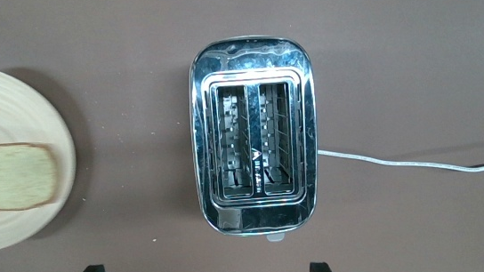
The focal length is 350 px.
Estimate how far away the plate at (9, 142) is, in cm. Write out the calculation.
Real size ≈ 28.7 cm
Opposite edges: (9, 76), (9, 244)
Size in the image = 244 - 76 = 168 px
Depth = focal length · real size / size in the image = 350 · 28.7 / 168 = 59.8 cm
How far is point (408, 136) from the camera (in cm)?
61.0
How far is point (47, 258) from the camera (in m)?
0.623
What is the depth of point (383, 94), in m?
0.599
